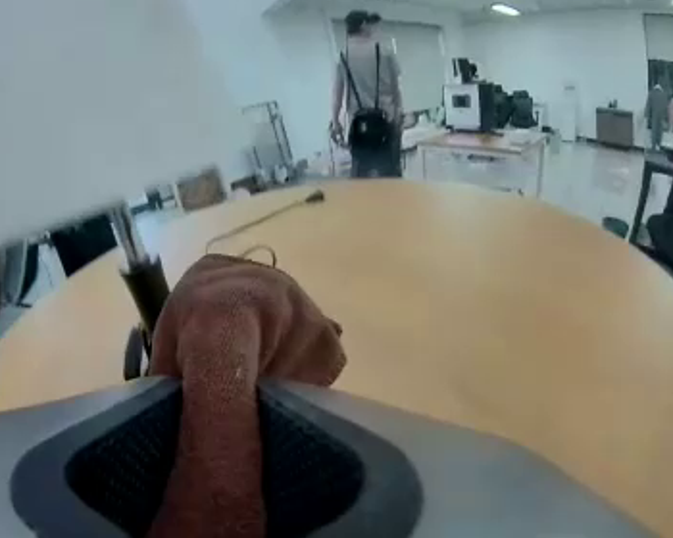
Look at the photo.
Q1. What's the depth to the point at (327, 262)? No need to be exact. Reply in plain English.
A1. It's about 41 centimeters away.

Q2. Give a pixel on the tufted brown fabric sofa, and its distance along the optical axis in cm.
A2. I can't see the tufted brown fabric sofa here.

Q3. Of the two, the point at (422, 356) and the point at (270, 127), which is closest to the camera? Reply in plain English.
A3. It looks like the point at (422, 356) is nearer.

